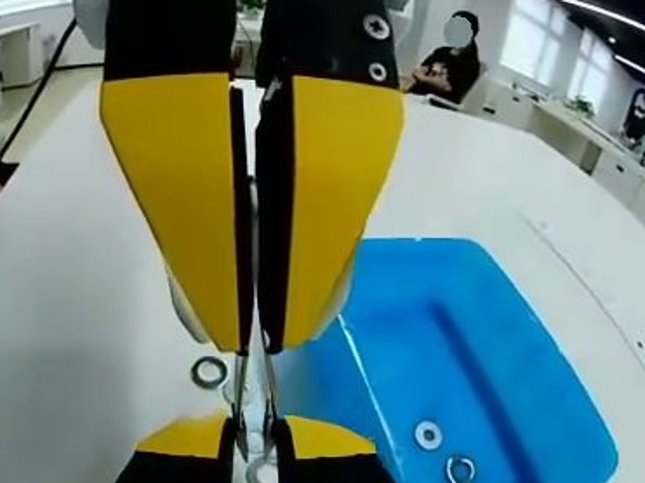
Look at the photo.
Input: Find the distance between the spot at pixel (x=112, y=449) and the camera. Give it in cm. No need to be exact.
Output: That's 12 centimeters.
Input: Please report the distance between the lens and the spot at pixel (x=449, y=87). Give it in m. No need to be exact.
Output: That's 2.04 meters.
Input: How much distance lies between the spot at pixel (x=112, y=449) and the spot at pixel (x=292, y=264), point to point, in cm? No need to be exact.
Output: Around 13 centimeters, point to point.
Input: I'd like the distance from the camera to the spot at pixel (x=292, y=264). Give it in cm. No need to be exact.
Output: The spot at pixel (x=292, y=264) sits about 6 centimeters away.
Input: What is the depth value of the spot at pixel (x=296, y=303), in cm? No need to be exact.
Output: I'd say 6 centimeters.
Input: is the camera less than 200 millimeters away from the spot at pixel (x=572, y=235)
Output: nope
